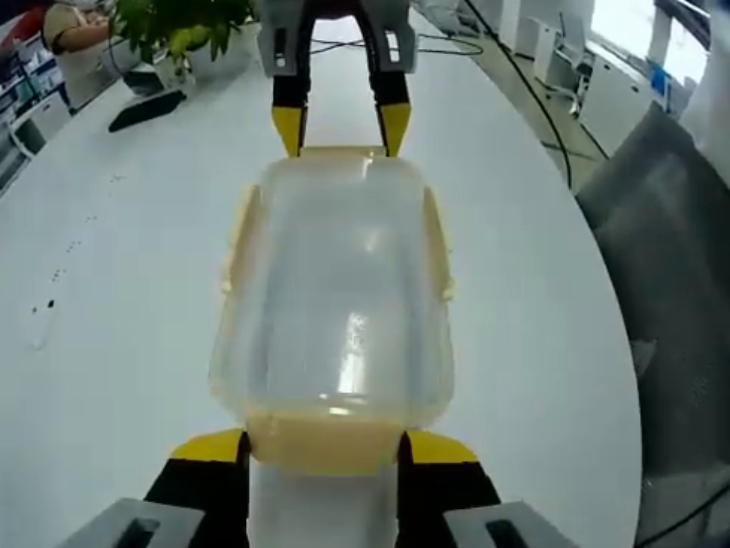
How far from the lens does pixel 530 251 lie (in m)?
0.262

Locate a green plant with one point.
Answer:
(188, 8)

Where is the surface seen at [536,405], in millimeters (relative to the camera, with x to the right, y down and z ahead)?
(123, 89, 184)

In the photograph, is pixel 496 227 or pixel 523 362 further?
pixel 496 227

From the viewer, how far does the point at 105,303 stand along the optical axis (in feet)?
0.715

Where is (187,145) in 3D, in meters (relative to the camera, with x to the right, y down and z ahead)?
(-0.240, -0.183, 0.363)

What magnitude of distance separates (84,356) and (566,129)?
2970mm

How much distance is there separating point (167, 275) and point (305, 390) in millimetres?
166

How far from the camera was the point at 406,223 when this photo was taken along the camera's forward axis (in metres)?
0.236

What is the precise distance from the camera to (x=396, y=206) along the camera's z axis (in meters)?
0.235

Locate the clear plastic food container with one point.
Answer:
(335, 299)

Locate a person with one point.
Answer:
(76,15)

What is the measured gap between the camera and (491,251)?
0.260 meters

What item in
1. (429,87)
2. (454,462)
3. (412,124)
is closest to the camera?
(454,462)

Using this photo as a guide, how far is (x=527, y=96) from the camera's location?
2.312m

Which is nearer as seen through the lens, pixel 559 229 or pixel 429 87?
pixel 559 229

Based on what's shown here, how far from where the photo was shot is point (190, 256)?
0.250m

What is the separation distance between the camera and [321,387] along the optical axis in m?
0.175

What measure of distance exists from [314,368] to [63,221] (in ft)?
1.405

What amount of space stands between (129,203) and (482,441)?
42.7 centimetres
